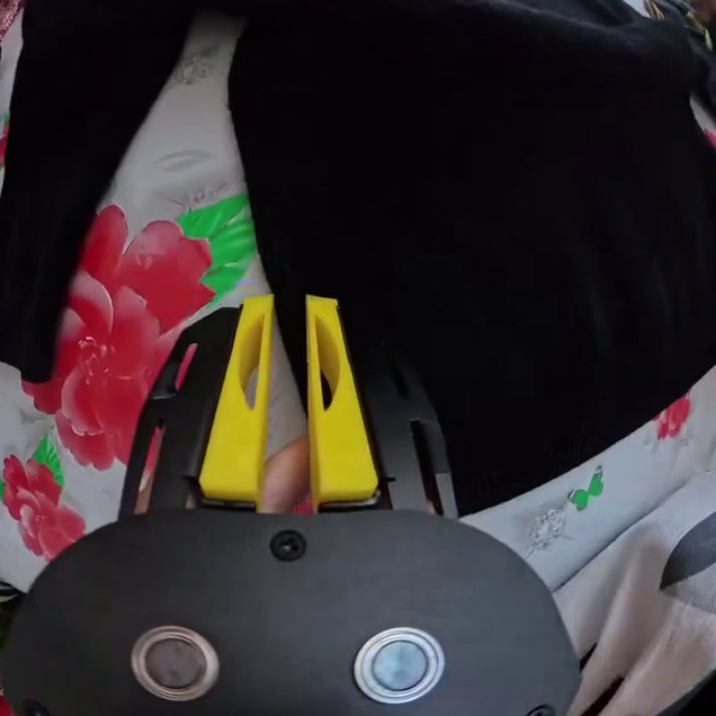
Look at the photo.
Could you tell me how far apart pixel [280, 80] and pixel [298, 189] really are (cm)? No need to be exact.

Straight line: 9 cm.

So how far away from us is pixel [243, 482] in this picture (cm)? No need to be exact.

Around 6 cm.

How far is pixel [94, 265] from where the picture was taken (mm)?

Roughly 174 mm from the viewpoint.

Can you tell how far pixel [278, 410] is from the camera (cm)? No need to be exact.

19 cm.

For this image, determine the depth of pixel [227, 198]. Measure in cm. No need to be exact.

The camera is 18 cm from pixel [227, 198].

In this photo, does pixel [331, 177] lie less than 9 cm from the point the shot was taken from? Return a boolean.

false

